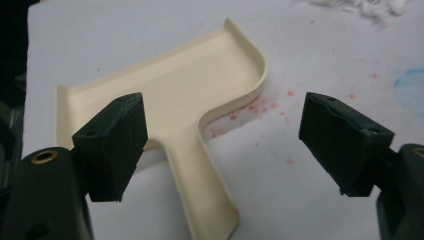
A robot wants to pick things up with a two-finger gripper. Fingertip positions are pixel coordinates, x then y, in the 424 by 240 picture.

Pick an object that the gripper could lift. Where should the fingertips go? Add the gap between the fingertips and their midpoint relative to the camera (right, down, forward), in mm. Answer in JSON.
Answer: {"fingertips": [[245, 78], [280, 79]], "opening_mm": 29, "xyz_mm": [43, -34, 182]}

